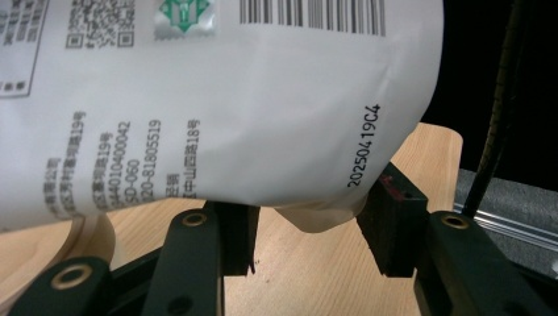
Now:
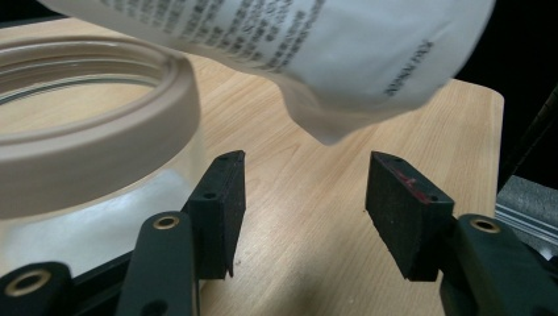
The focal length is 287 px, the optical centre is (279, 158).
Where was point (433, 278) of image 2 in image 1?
on the gripper
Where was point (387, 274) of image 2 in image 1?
out of view
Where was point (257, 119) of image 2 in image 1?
hidden
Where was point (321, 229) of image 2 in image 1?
out of view
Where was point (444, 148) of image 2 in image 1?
hidden
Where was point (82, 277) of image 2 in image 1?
on the gripper
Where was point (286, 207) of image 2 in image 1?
[236, 295]
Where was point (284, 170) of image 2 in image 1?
hidden
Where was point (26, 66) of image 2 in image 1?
out of view
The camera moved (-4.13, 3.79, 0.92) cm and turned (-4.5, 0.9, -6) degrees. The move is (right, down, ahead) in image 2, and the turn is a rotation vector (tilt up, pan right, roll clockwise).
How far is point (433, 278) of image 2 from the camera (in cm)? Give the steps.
In image 1: it moves with the camera, so can't triangulate
Estimated depth ≈ 7.5 cm
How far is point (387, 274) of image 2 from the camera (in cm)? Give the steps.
In image 1: out of view, so can't triangulate
Estimated depth ≈ 14.1 cm
